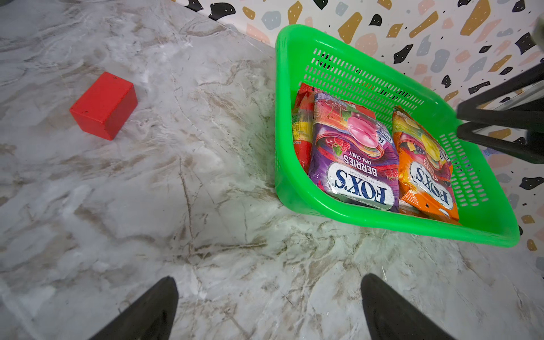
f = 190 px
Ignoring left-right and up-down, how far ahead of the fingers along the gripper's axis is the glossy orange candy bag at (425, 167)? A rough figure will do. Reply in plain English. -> Projected onto the approach axis, the distance from the fingertips to the glossy orange candy bag at (425, 167) comes to 0.18 metres.
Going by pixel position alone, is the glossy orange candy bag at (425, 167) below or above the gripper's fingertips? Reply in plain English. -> The glossy orange candy bag at (425, 167) appears above the gripper's fingertips in the image.
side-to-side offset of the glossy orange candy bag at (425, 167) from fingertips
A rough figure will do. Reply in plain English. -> The side-to-side move that centers the gripper on the glossy orange candy bag at (425, 167) is 0.22 metres right.
